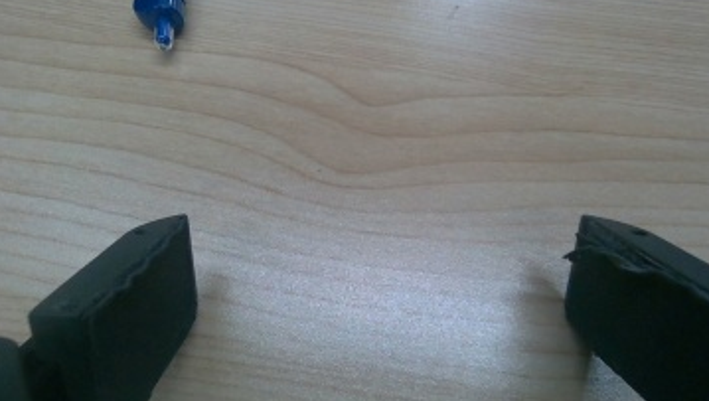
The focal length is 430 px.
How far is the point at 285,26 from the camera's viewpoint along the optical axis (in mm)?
146

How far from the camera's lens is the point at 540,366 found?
9.5 centimetres

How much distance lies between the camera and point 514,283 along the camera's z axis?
104mm

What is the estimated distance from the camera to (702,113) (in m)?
0.130

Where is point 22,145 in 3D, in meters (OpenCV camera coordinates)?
(-0.096, -0.016, 0.121)

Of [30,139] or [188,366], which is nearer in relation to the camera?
[188,366]

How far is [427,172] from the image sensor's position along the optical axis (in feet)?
0.390

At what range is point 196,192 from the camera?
0.115m

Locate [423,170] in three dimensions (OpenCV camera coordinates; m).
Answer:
(0.019, -0.008, 0.119)

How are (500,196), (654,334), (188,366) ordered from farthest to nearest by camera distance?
(500,196)
(188,366)
(654,334)

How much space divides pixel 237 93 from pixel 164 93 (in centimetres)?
2.3

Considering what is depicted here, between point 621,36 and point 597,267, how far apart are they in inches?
4.10

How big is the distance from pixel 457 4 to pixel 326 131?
2.77 inches

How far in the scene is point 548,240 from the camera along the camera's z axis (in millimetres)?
110

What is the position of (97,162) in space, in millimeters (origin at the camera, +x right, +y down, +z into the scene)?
(-72, -11, 118)

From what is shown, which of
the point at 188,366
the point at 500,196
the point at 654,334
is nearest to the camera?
the point at 654,334

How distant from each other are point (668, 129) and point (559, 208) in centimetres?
4.6

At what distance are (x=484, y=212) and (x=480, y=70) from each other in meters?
0.051

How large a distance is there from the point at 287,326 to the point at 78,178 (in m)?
0.072

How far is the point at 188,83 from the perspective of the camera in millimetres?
133

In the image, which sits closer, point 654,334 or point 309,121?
point 654,334

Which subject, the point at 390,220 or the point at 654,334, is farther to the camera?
the point at 390,220

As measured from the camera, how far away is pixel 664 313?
66mm
